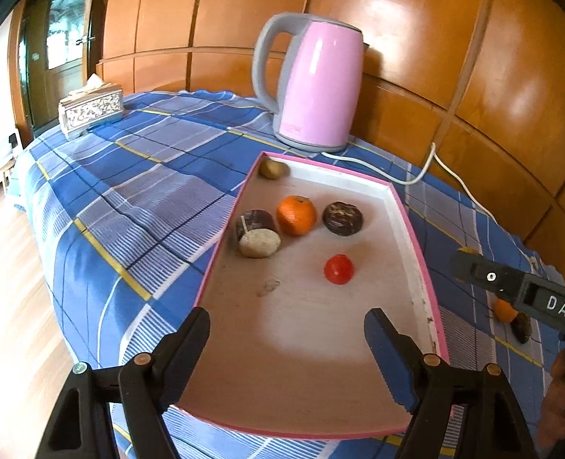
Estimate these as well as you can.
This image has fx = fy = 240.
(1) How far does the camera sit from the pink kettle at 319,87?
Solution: 32.6 centimeters
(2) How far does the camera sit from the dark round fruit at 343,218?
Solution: 23.8 centimeters
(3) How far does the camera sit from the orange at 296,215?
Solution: 21.8 centimeters
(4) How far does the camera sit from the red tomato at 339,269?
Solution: 19.0 centimeters
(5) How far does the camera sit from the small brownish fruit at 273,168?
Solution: 29.3 centimeters
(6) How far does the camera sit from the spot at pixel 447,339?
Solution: 17.7 centimeters
